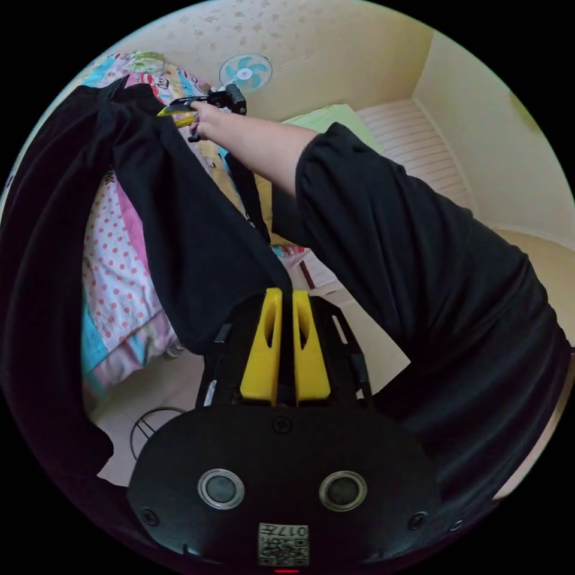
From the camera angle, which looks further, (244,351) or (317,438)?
(244,351)

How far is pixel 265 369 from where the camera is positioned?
0.228 ft

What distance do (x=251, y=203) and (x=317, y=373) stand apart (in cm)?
62.3

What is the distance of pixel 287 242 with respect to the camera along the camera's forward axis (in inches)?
25.56

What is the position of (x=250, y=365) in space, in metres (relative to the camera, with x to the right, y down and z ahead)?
(-0.018, 0.032, 0.071)

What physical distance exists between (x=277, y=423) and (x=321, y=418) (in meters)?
0.01

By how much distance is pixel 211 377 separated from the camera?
0.07m

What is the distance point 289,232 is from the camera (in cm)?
60.5

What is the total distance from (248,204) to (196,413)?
0.64m

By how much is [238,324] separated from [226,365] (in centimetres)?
2.5

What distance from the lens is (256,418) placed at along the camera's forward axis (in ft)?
0.15

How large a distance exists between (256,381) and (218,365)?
0.066 feet

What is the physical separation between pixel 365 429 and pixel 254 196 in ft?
2.17

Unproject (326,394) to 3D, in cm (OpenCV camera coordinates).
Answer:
(1.5, 4.1, 6.1)

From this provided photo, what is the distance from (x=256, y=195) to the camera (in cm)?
54.6

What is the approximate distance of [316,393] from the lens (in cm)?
6.1

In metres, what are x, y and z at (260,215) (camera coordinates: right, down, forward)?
(-0.107, -0.282, 0.566)

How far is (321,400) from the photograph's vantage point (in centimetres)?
6.0

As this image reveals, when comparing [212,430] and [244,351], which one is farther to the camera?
[244,351]

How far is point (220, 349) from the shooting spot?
7.6cm
